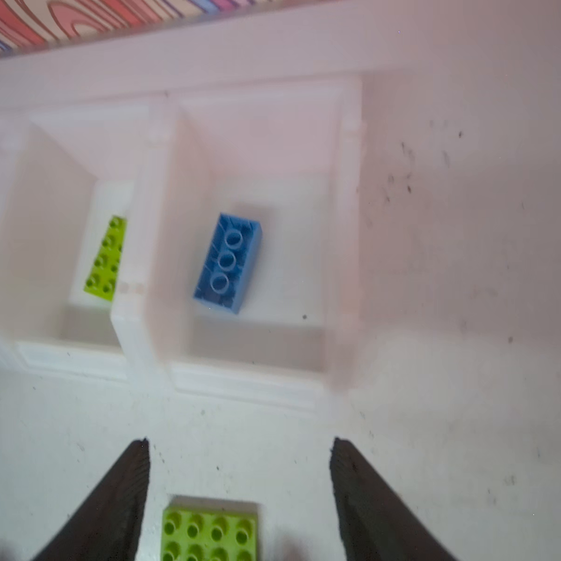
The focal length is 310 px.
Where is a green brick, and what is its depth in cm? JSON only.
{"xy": [210, 529], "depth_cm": 19.8}
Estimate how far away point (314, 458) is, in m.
0.21
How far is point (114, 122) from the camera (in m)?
0.22
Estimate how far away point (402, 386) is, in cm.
20.4
